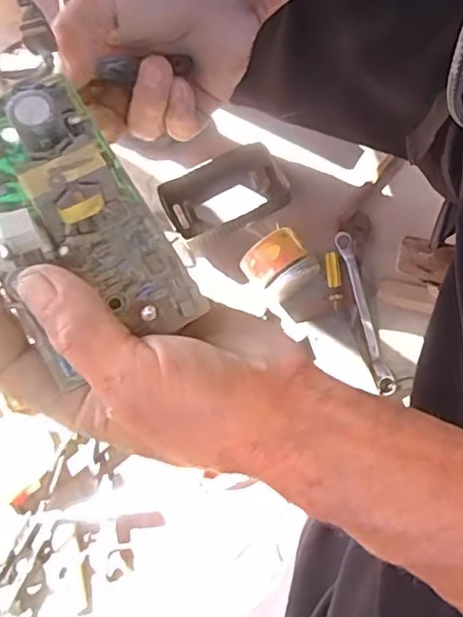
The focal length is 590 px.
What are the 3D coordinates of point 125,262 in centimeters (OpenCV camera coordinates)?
(-4.4, -2.2, 27.6)

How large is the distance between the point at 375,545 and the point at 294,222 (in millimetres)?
601

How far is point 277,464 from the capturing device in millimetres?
244

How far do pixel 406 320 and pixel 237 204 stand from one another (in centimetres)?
27.8

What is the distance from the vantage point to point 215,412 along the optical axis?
230 mm

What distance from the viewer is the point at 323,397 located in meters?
0.256

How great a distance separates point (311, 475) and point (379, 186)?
0.618 metres

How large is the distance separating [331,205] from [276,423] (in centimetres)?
59.0

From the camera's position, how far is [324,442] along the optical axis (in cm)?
24.6

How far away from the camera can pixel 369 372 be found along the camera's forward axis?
743mm

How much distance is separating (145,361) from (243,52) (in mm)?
212

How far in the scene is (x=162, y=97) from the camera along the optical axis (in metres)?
0.341

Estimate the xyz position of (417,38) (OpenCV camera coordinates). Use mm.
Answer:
(144, -207, 418)

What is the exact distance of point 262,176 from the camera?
2.596 ft

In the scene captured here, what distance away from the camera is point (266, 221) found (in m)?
0.809

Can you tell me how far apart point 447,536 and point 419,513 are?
15 millimetres

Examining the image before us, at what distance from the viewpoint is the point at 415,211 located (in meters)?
0.787

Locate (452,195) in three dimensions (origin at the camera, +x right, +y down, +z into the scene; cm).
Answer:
(20.0, -10.2, 49.5)
